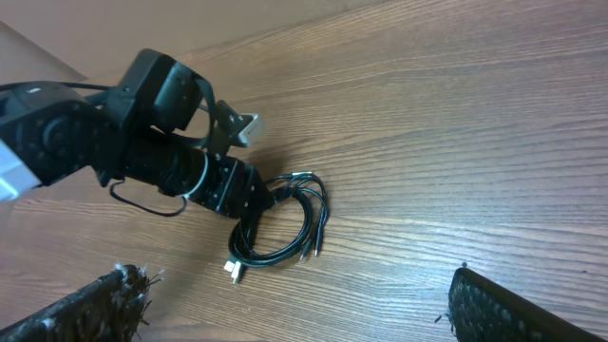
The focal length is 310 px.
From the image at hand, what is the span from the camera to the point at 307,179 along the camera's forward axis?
1.458 ft

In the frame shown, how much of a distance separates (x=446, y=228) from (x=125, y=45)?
2.667 ft

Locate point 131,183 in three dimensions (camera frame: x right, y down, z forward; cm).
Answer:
(-34.6, 2.9, 62.5)

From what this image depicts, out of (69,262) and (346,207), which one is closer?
(346,207)

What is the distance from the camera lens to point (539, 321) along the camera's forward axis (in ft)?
0.204

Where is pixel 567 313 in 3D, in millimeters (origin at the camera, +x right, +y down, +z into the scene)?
(241, 130, 277)

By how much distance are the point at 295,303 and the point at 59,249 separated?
0.567 meters

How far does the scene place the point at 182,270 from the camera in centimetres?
48.2

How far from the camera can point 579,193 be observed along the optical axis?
1.007ft

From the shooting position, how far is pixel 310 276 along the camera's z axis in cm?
39.1

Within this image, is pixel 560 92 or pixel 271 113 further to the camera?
pixel 271 113

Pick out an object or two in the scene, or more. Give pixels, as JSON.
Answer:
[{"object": "cables", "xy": [280, 228]}]

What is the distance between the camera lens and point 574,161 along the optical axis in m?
0.319

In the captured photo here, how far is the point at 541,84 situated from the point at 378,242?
271 mm

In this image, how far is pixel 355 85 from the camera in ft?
1.574

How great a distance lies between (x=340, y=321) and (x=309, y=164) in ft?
0.698

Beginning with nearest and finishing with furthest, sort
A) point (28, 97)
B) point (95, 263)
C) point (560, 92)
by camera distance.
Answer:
point (28, 97)
point (560, 92)
point (95, 263)

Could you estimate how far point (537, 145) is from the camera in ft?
1.113
